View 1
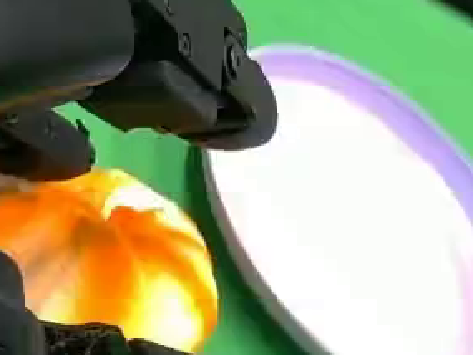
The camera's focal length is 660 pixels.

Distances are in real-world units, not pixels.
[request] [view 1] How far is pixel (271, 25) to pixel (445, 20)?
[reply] 23 cm
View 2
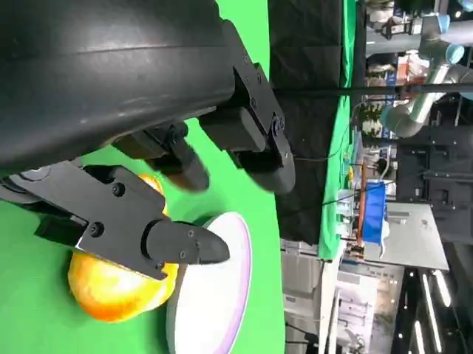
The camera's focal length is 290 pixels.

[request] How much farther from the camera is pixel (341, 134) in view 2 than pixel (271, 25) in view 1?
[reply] 60 cm
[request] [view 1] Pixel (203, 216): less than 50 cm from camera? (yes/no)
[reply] Yes
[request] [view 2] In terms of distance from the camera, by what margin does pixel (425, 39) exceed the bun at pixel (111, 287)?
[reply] 111 cm
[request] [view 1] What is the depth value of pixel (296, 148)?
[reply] 34 cm
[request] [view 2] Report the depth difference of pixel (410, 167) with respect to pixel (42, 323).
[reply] 220 cm
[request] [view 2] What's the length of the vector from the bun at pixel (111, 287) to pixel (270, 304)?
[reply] 53 cm
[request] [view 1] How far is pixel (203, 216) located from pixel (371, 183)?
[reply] 12 cm
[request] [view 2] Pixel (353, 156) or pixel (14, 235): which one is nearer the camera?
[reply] Pixel (14, 235)
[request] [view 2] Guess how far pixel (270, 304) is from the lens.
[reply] 65 cm
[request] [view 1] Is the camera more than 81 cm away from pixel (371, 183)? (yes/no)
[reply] No
